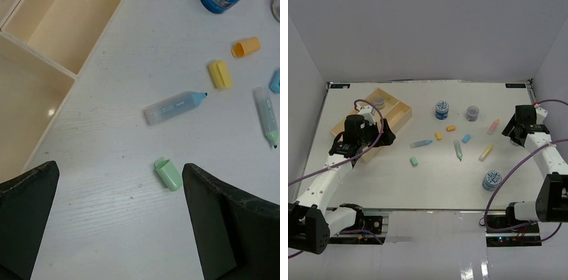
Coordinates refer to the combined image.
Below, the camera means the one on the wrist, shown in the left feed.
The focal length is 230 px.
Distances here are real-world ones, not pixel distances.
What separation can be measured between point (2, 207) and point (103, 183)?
0.678 ft

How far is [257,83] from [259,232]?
15.38 inches

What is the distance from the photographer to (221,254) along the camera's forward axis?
0.293 feet

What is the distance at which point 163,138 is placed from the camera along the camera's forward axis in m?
0.32

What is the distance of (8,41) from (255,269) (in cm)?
22.7

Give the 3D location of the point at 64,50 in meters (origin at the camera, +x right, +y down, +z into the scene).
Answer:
(-0.091, -0.109, 0.273)

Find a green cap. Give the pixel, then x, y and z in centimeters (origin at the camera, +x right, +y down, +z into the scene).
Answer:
[168, 174], at (3.7, 4.5, 30.6)

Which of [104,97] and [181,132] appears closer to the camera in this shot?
[104,97]

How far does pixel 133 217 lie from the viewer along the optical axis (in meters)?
0.30

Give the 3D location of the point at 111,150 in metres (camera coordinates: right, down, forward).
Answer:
(-0.037, 0.013, 0.294)

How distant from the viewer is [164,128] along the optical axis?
12.79 inches

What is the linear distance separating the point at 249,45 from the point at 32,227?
0.39m

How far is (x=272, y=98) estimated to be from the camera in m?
0.41

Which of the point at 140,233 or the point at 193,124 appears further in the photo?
the point at 193,124

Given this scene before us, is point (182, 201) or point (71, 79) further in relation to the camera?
point (182, 201)

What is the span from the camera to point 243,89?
0.38 metres

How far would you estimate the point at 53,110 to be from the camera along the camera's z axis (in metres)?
0.27

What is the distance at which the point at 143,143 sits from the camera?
0.31 m
